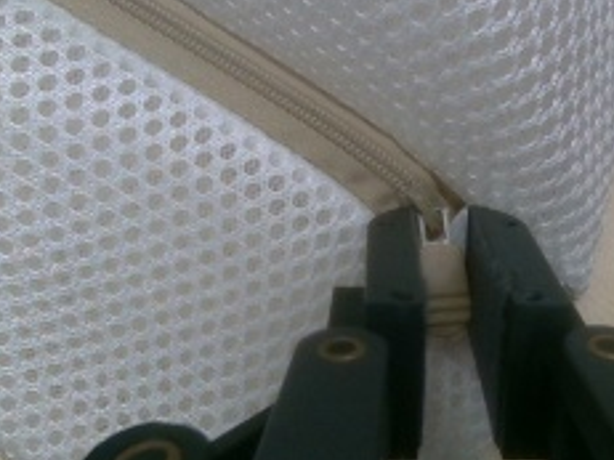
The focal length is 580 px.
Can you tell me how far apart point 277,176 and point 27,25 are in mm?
48

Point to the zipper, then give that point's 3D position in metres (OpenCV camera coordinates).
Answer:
(211, 49), at (-0.016, -0.031, 0.101)

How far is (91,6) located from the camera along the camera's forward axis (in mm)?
102

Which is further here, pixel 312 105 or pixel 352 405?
pixel 312 105

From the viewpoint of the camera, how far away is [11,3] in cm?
10.2

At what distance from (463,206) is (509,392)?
3.6cm

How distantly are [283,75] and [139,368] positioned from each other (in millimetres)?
55

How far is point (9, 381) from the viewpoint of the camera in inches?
4.08

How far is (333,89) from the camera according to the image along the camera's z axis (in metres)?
0.097

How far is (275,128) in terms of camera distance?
10.0 centimetres

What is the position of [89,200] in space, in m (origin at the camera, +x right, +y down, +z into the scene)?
(-0.035, -0.005, 0.099)

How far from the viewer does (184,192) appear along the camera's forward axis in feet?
0.319

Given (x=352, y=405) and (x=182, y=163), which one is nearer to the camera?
(x=352, y=405)

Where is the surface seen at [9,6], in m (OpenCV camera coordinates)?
(-0.049, -0.037, 0.101)

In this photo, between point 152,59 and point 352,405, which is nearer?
point 352,405

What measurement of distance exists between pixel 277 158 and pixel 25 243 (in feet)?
0.142

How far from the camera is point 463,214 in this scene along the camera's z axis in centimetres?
9.5

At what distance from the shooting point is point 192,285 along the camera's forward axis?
0.099 meters
